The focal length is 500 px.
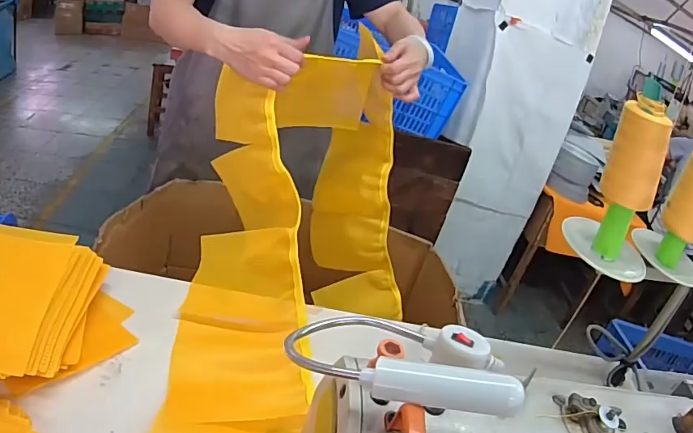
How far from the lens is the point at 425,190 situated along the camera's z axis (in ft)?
5.345

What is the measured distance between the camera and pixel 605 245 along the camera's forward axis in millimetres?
537

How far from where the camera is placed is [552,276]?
2.195 m

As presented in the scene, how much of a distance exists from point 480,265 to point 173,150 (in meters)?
1.516

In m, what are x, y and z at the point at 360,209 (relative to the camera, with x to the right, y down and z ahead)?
(0.025, -0.012, 0.887)

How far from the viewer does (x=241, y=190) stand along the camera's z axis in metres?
0.772

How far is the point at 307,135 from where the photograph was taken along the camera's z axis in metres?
1.163

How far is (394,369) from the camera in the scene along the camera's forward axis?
0.249m

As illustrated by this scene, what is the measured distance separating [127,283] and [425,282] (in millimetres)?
668

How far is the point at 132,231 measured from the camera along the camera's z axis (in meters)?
0.934

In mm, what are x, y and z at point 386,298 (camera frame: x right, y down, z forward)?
(79, 156, 948)

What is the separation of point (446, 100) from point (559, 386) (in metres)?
1.226

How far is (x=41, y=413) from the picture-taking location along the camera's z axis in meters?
0.392

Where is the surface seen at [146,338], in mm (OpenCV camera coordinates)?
(-231, 141, 535)

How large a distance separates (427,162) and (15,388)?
1385 mm

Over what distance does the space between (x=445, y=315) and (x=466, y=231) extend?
3.484ft

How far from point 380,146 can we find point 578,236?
380 millimetres

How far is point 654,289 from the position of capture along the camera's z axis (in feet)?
6.573
